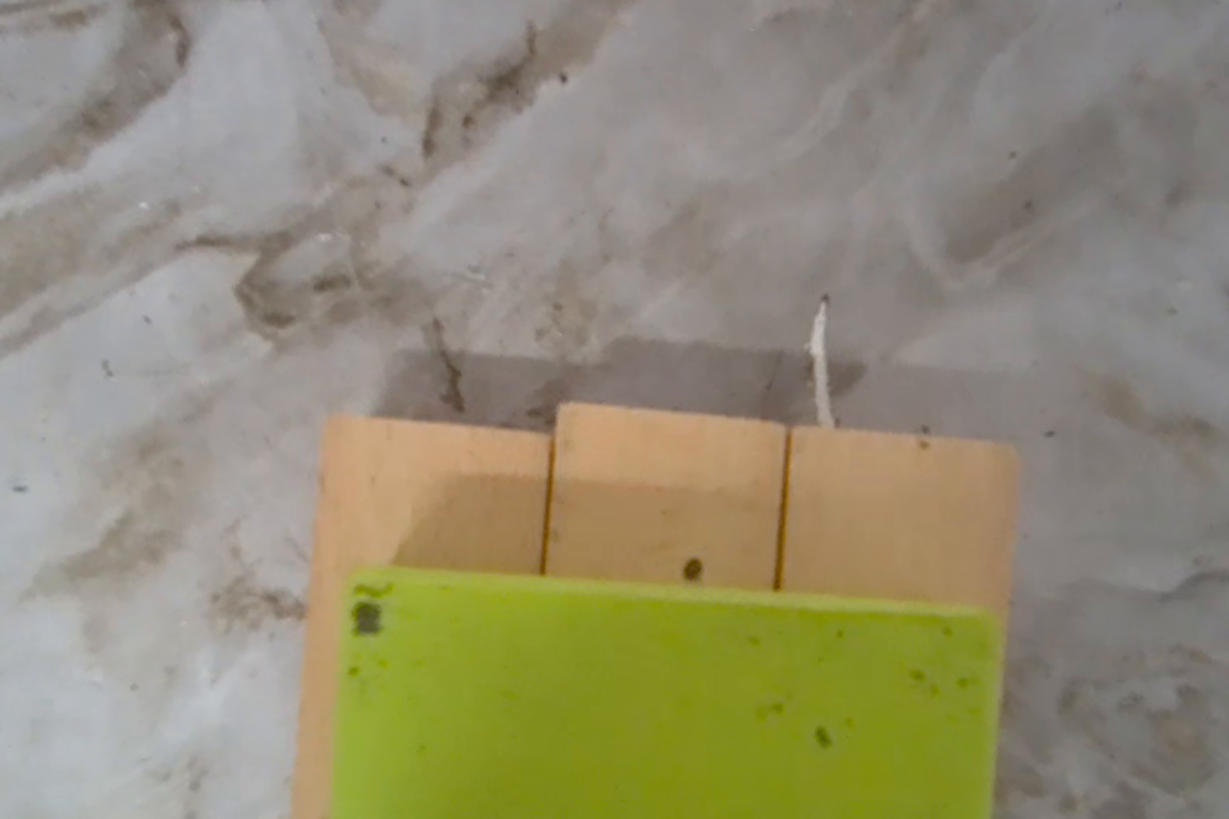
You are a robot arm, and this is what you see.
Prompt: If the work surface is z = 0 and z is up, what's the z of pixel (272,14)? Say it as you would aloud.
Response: Zero inches

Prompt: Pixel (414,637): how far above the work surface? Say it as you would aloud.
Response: One inch

